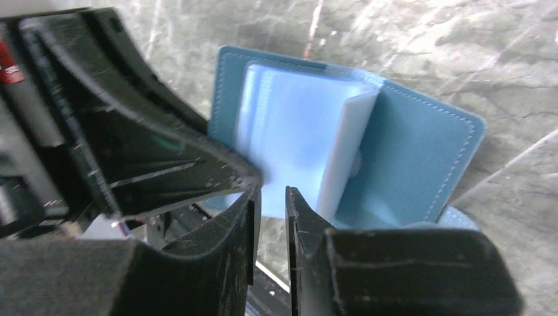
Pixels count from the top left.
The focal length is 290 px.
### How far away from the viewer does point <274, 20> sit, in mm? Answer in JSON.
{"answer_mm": 193}

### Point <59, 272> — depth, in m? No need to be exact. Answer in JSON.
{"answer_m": 0.03}

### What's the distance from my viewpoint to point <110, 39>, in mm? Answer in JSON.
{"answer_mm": 139}

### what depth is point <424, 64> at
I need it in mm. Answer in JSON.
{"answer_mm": 145}

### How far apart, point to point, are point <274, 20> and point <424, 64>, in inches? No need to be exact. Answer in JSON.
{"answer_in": 4}

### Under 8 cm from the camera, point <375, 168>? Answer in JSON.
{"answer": false}

